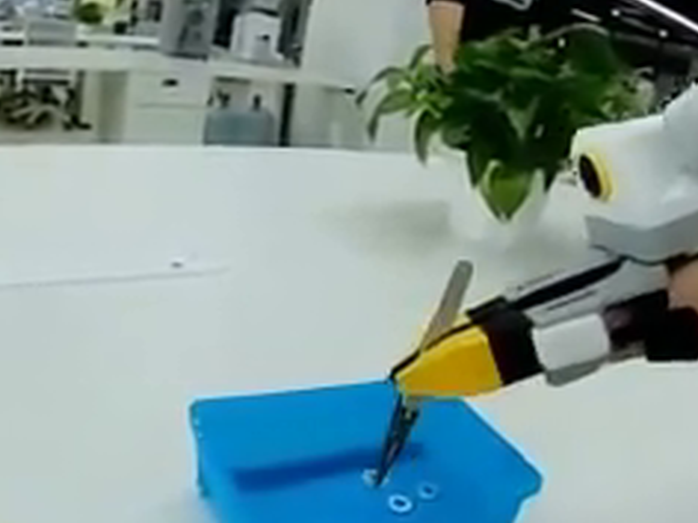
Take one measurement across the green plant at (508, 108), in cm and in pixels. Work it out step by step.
Physical size ≈ 20.5 cm
Edge pixels: (460, 51), (559, 169)
Size in the image = √((559 - 460)² + (169 - 51)²) = 154 px
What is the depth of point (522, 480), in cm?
32.7
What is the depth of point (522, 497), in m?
0.315
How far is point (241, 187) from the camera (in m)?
0.941
